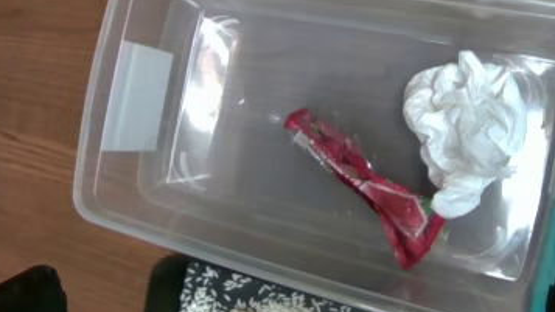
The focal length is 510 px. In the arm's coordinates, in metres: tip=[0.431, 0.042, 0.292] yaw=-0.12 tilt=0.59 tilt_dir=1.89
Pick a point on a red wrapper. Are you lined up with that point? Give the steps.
Red wrapper: at (411, 224)
Spot straight below the gripper: (411, 192)
Error right in the image ≈ 0.000 m
Error up in the image ≈ -0.022 m
Image right, in the arm's axes = (cos(yaw), sin(yaw)) = (cos(-0.12), sin(-0.12)) = (0.993, -0.120)
Image up, in the arm's axes = (-sin(yaw), cos(yaw)) = (0.120, 0.993)
Move = error right · image right + error up · image up = 0.000 · (0.993, -0.120) + (-0.022) · (0.120, 0.993) = (-0.003, -0.022) m
Goal = tip + move = (0.431, 0.042) + (-0.003, -0.022) = (0.428, 0.020) m
Length of the move = √((-0.003)² + (-0.022)²) = 0.022 m
Lined up (within 0.02 m)? 0.022 ≥ 0.02, so no
